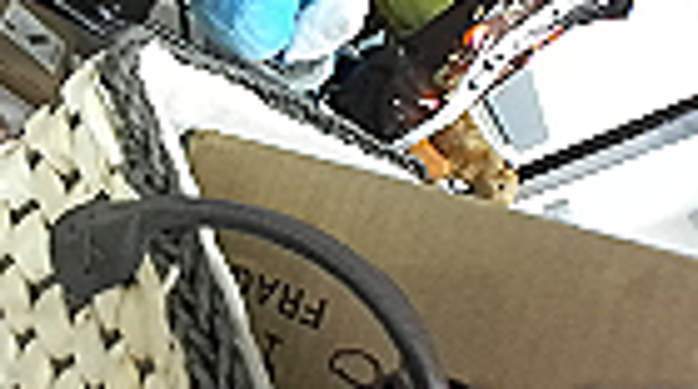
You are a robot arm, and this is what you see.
Depth to pixel (530, 137), please. Tell me briefly. Pixel (530, 137) is at a depth of 1449mm.
Depth to pixel (675, 47), please. Tell me briefly. Pixel (675, 47) is at a depth of 1174mm.
Depth to pixel (585, 57), please. Tell me briefly. Pixel (585, 57) is at a depth of 1118mm.
Depth to pixel (575, 122), please. Tell me briefly. Pixel (575, 122) is at a depth of 1426mm.
Depth to pixel (610, 62), please. Tell me briefly. Pixel (610, 62) is at a depth of 1163mm.
Depth to pixel (670, 32), please. Tell me briefly. Pixel (670, 32) is at a depth of 1111mm.
Distance of pixel (615, 112) from camera < 700mm? no
